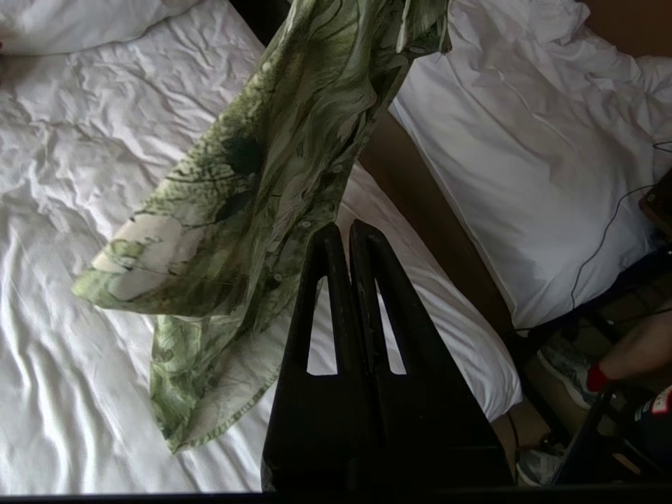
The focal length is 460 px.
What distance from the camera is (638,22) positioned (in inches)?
72.71

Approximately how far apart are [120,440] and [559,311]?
1237 mm

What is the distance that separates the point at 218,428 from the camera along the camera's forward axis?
61.2 cm

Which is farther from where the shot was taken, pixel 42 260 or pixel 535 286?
pixel 535 286

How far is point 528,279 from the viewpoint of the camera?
137.3 cm

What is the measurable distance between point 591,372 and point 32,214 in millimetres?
1568

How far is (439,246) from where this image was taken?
1622 millimetres

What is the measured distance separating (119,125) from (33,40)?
0.738 ft

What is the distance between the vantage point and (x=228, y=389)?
0.641m

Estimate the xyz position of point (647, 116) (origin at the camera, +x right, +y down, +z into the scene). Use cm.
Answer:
(102.0, -44.6, 155.5)

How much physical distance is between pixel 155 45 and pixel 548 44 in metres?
1.283

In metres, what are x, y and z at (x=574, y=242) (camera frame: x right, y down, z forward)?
(0.648, -0.025, 1.278)

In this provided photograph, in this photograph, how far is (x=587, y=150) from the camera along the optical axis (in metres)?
1.311

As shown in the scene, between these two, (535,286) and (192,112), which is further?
(535,286)

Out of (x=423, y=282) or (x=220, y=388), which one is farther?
(x=423, y=282)

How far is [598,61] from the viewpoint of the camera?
5.111 feet

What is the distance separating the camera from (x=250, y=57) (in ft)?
3.518

